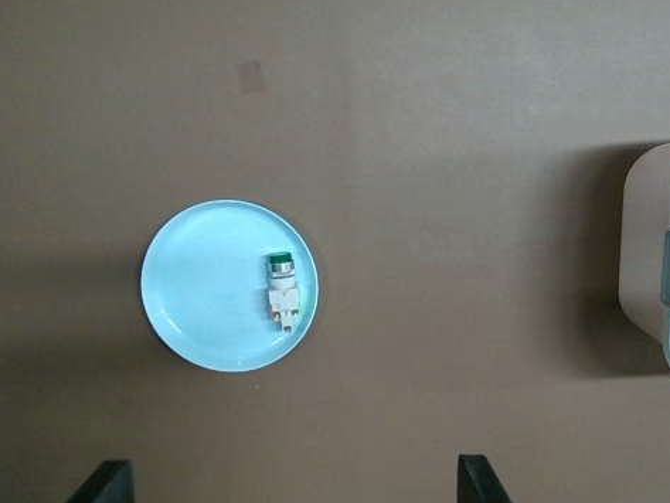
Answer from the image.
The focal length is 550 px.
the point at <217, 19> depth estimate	0.54 m.
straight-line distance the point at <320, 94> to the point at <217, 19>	0.12 m.
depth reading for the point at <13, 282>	0.58 m.
